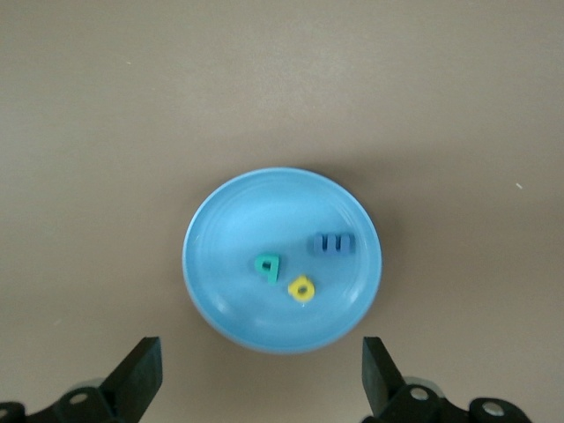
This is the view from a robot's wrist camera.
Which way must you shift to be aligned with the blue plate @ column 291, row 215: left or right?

Relative to the end effector, the blue plate @ column 291, row 215 falls on the right.

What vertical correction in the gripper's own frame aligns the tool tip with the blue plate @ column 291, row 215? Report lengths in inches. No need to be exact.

The up/down offset of the blue plate @ column 291, row 215 from the tool axis, in gripper coordinates, is 2 inches up.

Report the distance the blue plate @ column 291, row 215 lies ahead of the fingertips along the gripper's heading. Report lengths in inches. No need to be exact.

In the gripper's forward direction, the gap from the tips to the blue plate @ column 291, row 215 measures 7 inches.

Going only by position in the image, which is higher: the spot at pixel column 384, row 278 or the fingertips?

The spot at pixel column 384, row 278 is higher in the image.

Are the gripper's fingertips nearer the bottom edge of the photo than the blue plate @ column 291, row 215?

Yes.

